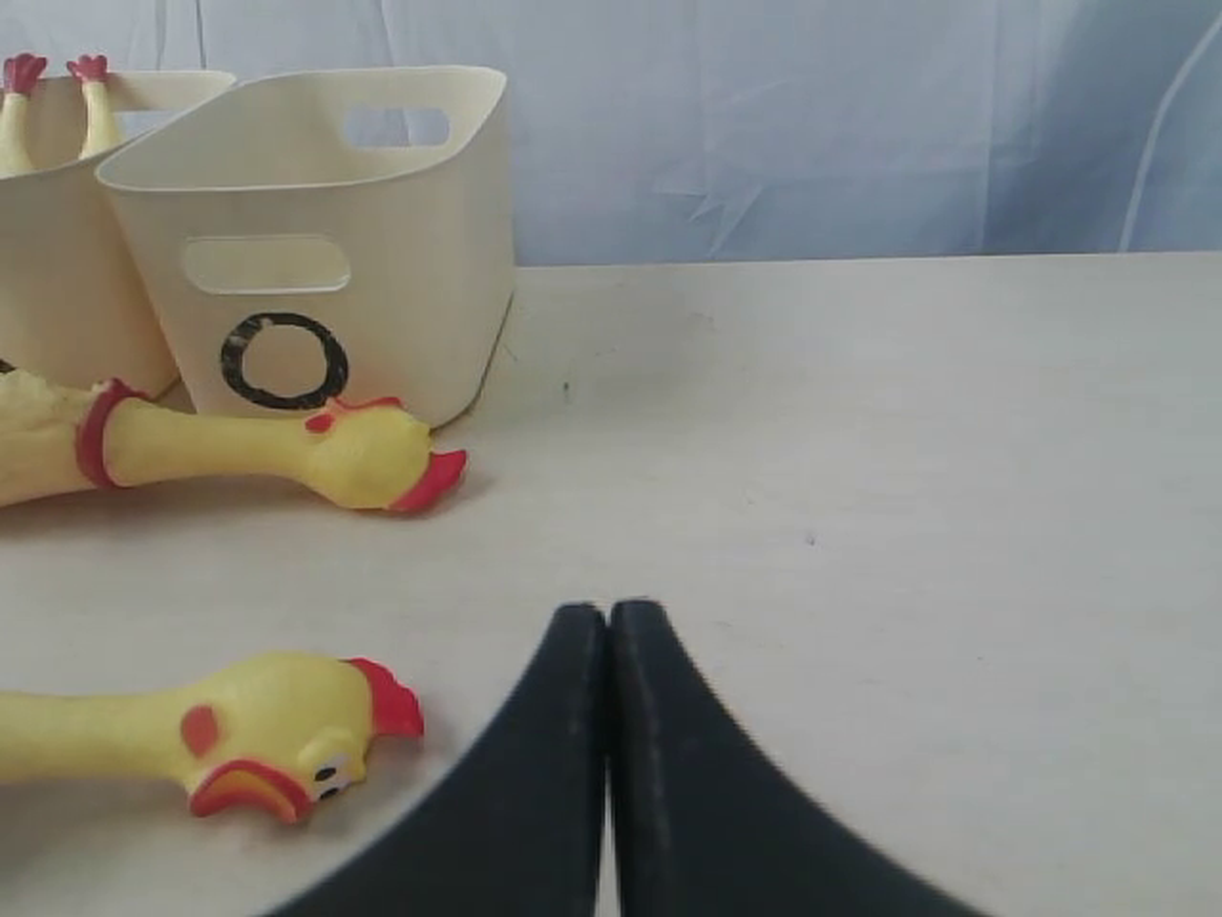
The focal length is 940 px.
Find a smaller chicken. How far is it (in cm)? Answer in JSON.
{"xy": [270, 734], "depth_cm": 30.4}
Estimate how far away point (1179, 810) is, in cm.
29.6
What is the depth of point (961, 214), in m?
0.774
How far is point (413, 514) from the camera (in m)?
0.450
